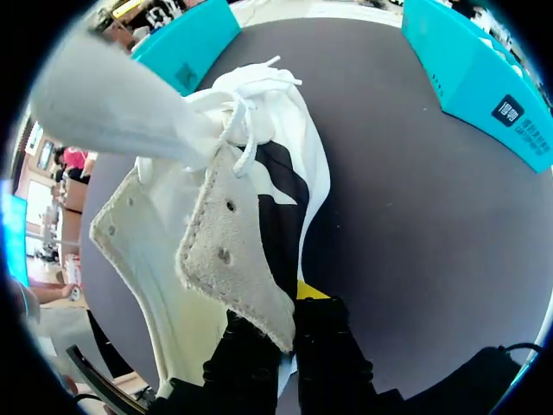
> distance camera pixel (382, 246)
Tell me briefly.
Around 15.1 centimeters.
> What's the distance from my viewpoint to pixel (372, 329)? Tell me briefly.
Approximately 13.7 centimeters.
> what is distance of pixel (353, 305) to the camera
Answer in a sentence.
It's roughly 14.7 centimeters from the lens.
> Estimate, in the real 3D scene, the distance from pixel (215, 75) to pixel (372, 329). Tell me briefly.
Estimated: 44.7 centimeters.
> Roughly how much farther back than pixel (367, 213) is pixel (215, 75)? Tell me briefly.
9.2 centimeters.
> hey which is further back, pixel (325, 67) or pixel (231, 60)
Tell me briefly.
Pixel (231, 60).
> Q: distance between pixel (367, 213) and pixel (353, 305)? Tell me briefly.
Close to 8.7 centimeters.
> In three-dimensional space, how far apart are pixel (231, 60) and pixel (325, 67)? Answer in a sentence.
It's about 19.5 centimeters.
